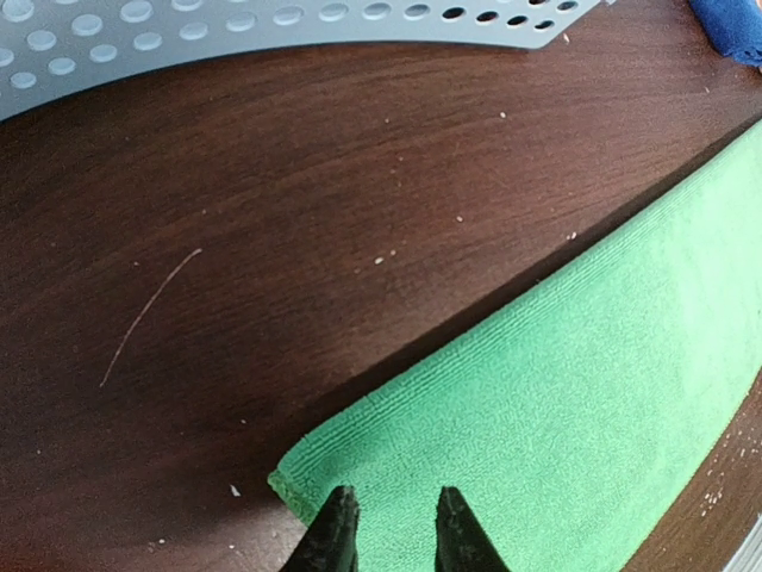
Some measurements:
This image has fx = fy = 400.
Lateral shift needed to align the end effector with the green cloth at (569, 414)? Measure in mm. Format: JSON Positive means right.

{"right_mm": 69}

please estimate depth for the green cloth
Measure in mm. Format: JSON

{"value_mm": 144}

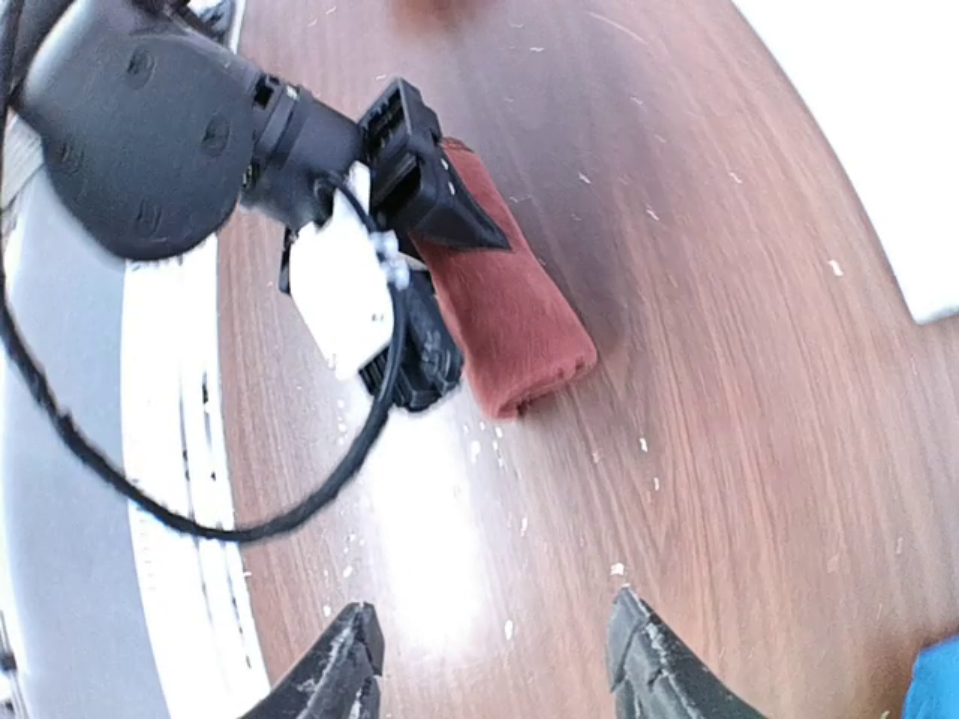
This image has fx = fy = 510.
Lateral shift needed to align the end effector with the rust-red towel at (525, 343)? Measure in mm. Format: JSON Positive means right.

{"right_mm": 15}

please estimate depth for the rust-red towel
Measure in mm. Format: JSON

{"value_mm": 232}

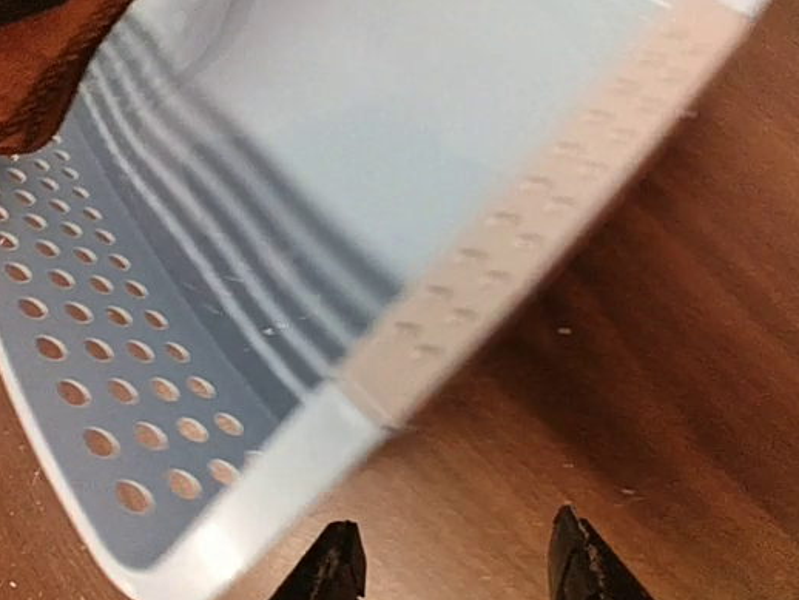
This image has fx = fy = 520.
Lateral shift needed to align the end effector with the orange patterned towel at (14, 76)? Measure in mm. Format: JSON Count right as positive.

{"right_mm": -125}

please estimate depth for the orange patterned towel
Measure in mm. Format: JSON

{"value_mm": 106}

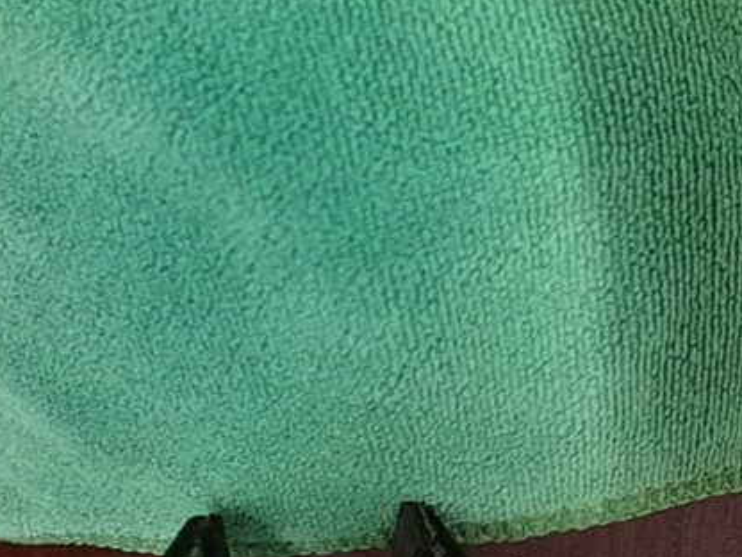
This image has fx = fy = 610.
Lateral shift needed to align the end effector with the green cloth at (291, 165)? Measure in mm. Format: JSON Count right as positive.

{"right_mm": -3}

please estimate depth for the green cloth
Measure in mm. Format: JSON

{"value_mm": 74}

